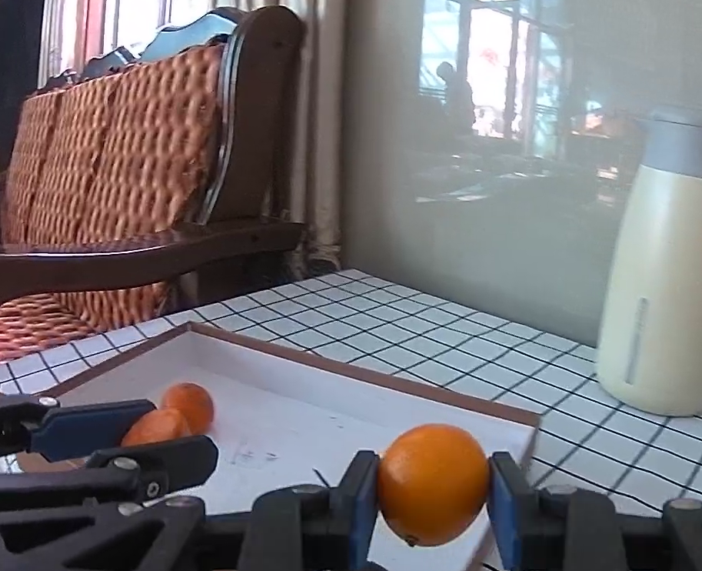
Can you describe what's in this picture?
Dark gripper fingers hold an orange fruit above a shallow white tray on a table, with more orange fruit, a pale jug and a dark wooden seat with woven-looking cushions around it.
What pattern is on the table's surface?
A grid of dark lines on white
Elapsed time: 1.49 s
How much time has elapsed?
The elapsed time is 1.49 s.
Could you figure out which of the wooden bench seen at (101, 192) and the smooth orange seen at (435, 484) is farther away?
The wooden bench
